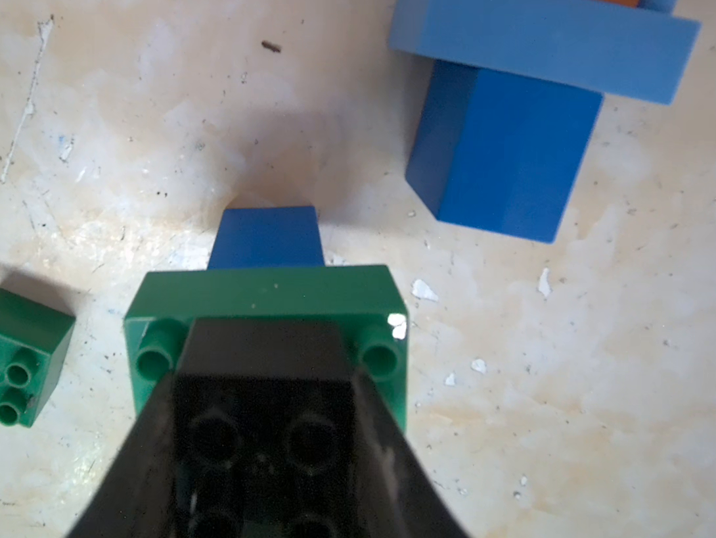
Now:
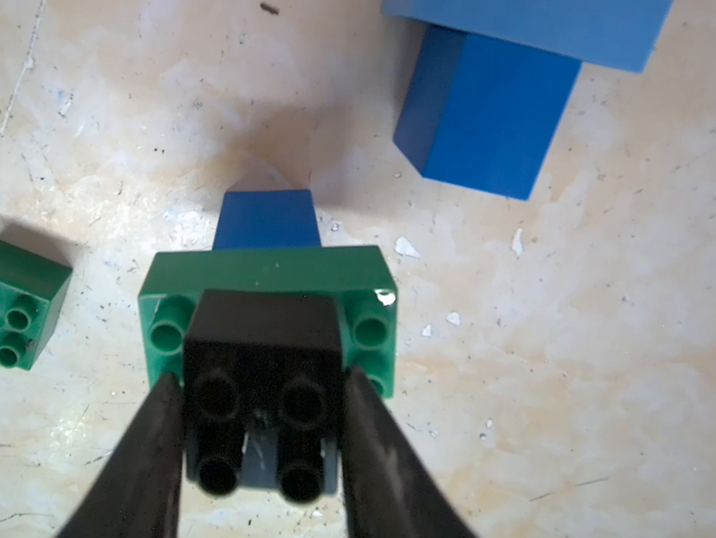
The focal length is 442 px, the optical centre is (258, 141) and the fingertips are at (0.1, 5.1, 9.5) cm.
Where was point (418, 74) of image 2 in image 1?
[428, 111]
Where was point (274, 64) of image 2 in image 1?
[277, 102]
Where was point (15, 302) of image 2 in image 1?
[15, 356]
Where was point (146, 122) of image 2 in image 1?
[147, 165]
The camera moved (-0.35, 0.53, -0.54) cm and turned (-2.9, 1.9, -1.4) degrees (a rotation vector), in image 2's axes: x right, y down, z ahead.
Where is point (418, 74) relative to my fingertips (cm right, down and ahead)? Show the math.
Match in image 1: (428, 111)
Lens distortion: small, but non-square pixels can throw off triangulation
Estimated depth ≈ 14.3 cm
Right of the camera ≈ 5.2 cm
Down from the camera ≈ -2.0 cm
From the fingertips = (right, down, depth) - fingertips = (5.2, -2.0, 14.3) - (0.1, 5.1, 9.5) = (5.1, -7.1, 4.8) cm
Would closing now pinch that exact spot? no
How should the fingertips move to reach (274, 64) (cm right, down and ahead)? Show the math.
Match in image 1: (277, 102)
Lens distortion: small, but non-square pixels can throw off triangulation
Estimated depth ≈ 15.0 cm
Right of the camera ≈ 0.5 cm
Down from the camera ≈ -2.4 cm
From the fingertips = (right, down, depth) - fingertips = (0.5, -2.4, 15.0) - (0.1, 5.1, 9.5) = (0.4, -7.5, 5.5) cm
Would closing now pinch that exact spot? no
